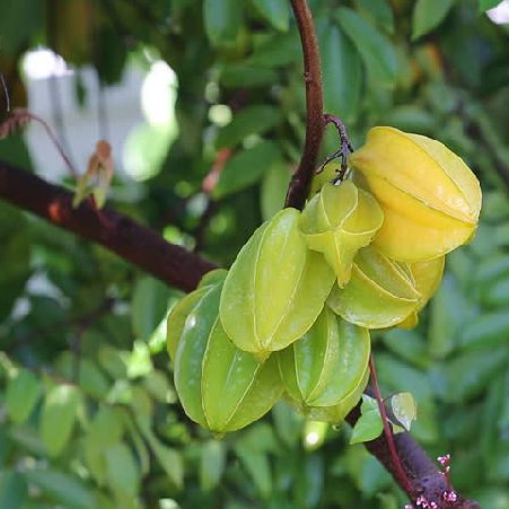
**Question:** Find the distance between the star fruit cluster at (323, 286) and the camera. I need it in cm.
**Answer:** approximately 111.3 centimetres

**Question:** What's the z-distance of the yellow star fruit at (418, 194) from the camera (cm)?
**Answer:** approximately 111.7 centimetres

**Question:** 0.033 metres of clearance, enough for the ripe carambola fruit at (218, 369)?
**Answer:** nope

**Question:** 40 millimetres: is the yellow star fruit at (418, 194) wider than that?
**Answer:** yep

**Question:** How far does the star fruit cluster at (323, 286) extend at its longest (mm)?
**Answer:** approximately 228 millimetres

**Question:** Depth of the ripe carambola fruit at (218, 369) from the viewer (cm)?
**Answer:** approximately 113.2 centimetres

